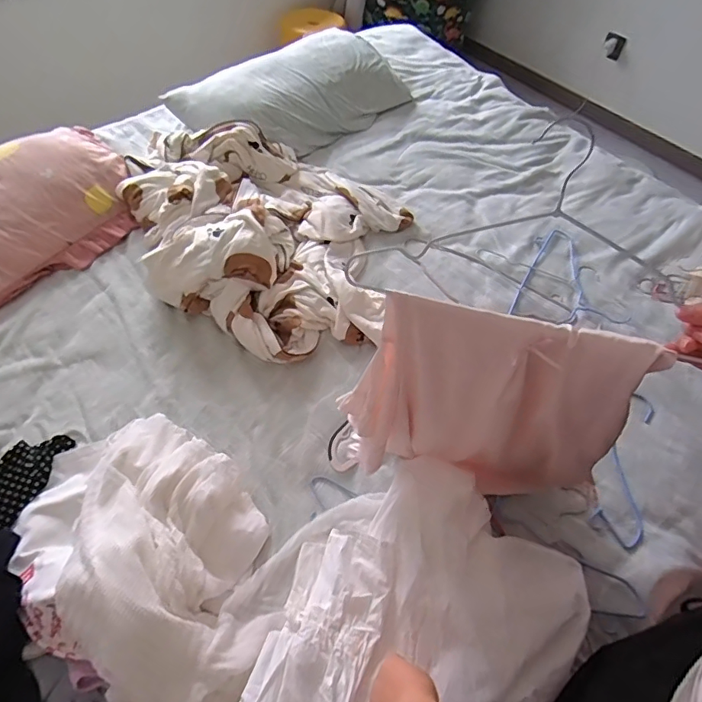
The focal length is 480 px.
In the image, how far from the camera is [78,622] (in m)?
0.637

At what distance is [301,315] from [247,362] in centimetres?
14.4

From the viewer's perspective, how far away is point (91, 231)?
115.6 centimetres

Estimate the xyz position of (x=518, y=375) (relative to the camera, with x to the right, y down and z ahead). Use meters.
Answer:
(0.181, 0.026, 0.519)

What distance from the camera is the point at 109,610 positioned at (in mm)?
621

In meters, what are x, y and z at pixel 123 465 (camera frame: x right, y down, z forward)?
(-0.370, 0.186, 0.782)

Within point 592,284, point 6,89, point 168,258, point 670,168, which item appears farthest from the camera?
point 670,168

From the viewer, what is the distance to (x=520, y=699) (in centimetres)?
58.4

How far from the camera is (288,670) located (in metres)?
0.642

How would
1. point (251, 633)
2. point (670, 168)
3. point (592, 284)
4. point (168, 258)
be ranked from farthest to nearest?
1. point (670, 168)
2. point (592, 284)
3. point (168, 258)
4. point (251, 633)

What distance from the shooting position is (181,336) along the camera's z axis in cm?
101.4

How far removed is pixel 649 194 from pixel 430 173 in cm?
58.6

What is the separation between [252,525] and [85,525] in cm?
24.8

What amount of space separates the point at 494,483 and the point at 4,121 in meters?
2.446

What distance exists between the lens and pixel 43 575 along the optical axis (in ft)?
2.271

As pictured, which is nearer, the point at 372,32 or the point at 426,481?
the point at 426,481

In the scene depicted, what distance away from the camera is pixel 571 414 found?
0.538m

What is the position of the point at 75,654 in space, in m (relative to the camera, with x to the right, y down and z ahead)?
(-0.378, 0.415, 0.657)

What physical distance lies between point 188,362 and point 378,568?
0.555 m

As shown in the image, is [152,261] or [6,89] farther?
[6,89]

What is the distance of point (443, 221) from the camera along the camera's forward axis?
124.7cm

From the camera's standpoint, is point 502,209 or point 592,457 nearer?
point 592,457

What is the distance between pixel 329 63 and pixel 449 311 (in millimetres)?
1329
